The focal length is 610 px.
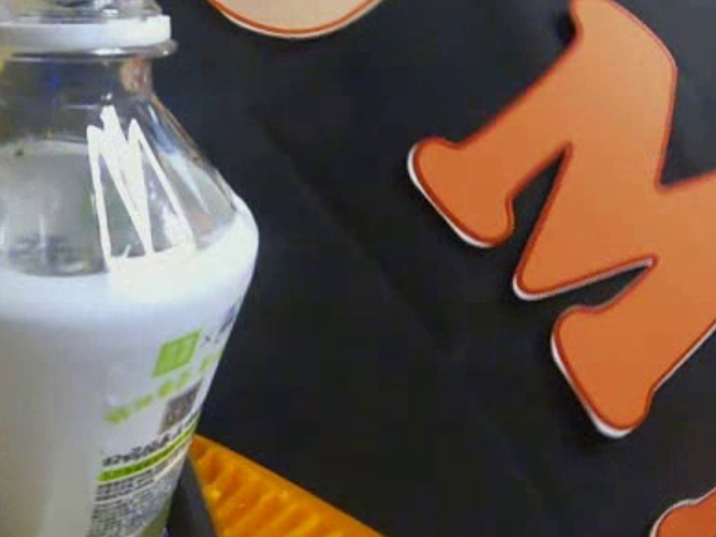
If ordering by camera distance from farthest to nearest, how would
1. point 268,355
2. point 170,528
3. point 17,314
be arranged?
point 268,355 → point 170,528 → point 17,314

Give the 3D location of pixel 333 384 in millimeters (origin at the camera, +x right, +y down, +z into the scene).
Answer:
(-18, 128, 587)

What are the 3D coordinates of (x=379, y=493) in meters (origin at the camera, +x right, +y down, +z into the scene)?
(0.045, 0.252, 0.572)

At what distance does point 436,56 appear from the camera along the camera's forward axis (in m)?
0.632

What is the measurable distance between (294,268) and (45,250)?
1.770 feet

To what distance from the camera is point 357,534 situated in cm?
10.8

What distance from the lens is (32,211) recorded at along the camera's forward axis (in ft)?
0.215

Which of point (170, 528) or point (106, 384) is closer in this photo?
point (106, 384)

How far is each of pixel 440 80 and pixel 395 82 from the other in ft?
0.166

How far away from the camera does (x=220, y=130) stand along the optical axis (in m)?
0.630

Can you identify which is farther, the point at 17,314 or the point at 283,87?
the point at 283,87

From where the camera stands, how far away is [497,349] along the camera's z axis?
22.73 inches

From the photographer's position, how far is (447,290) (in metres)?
0.589

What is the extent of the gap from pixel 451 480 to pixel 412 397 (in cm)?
10.9

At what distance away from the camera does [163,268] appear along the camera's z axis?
0.072 m

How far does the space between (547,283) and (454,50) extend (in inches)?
11.58

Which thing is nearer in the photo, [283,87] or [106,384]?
[106,384]

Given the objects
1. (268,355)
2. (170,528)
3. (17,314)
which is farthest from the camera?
(268,355)

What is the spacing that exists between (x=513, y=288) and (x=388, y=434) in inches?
7.64

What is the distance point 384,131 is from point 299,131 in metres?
0.093

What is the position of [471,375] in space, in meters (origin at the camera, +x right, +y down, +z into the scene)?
(0.120, 0.117, 0.577)

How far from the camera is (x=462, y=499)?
562 mm

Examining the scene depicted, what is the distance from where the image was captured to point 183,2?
661 mm
